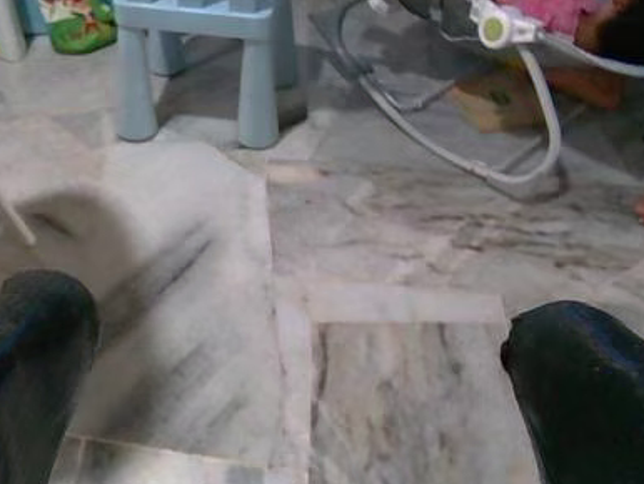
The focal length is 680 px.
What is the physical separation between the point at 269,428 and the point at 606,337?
2.725 feet

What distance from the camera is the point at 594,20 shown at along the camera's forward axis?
1175mm

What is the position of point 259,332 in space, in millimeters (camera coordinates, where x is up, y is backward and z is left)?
(-135, -983, 93)

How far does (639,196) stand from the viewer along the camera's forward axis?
1.296 m

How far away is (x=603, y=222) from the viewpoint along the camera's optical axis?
123.5cm

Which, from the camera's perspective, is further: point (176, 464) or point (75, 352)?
point (176, 464)

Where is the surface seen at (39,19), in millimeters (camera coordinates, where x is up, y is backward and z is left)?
(483, -1430, 613)

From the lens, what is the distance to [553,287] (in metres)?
1.113

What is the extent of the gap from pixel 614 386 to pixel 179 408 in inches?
33.76

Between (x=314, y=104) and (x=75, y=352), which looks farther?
(x=314, y=104)

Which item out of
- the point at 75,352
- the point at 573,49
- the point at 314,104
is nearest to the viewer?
the point at 75,352

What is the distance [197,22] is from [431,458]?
0.755 metres

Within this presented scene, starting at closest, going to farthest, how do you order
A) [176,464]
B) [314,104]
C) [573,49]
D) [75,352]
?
[75,352]
[176,464]
[573,49]
[314,104]

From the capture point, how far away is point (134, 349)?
93.6 centimetres

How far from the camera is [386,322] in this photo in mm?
1022

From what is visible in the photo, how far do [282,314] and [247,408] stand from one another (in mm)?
169

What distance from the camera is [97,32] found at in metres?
1.436

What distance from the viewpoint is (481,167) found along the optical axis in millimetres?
1287

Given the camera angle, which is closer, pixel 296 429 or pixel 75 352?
pixel 75 352

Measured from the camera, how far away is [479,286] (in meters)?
1.095

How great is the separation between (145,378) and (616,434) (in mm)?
888

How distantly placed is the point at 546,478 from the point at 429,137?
1.280 meters

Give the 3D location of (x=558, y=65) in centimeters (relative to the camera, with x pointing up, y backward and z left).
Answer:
(30.2, -125.0, -40.3)
